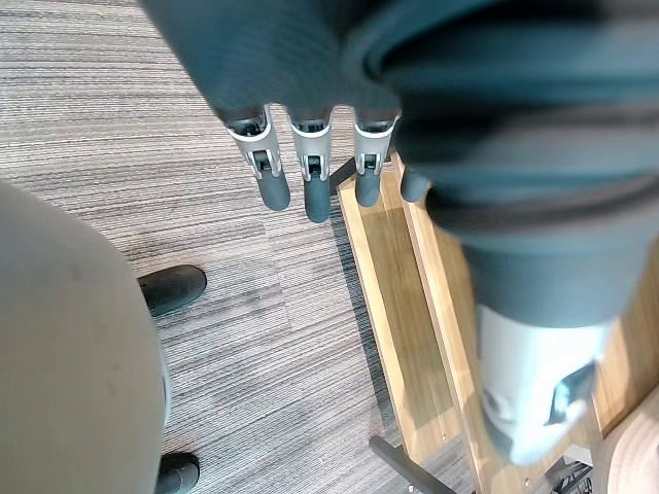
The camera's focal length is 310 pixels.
> What's the 3D distance point 267,263 to point 360,57?
53.1 centimeters.
> What's the distance to point 389,471 from the camera position?
65.2 centimeters.
> Give me the range from the camera to point 263,96.
7.7 centimeters.
> Check whether the distance from the camera to point 528,379 is below 10 centimeters. Answer yes or no.
Yes.
> Where along the depth axis is point 261,83, counting from the camera?
7.2 centimeters.
> Determine the distance from point 395,265 to point 261,83.
52.2 centimeters.
> Check which of point 360,57 and point 395,265 is farther from the camera.
Point 395,265.
> Find the distance between point 267,263 and the camera.
56.8 centimeters.
